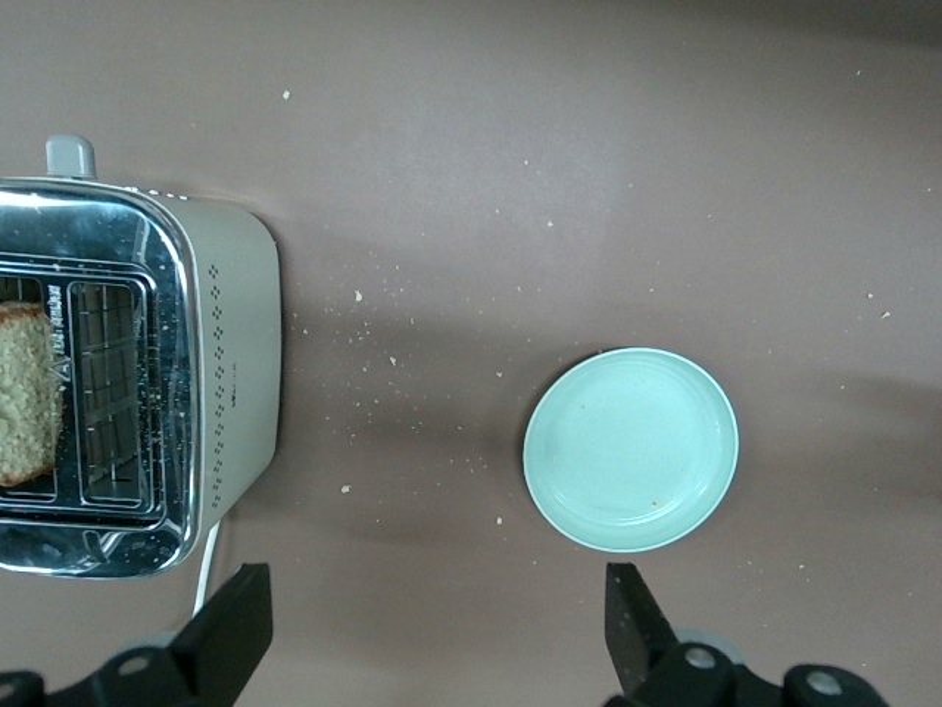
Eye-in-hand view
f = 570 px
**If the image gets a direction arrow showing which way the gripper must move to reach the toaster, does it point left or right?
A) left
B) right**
A

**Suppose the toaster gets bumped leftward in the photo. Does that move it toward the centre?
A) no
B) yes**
A

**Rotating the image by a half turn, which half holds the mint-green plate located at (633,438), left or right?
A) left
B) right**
A

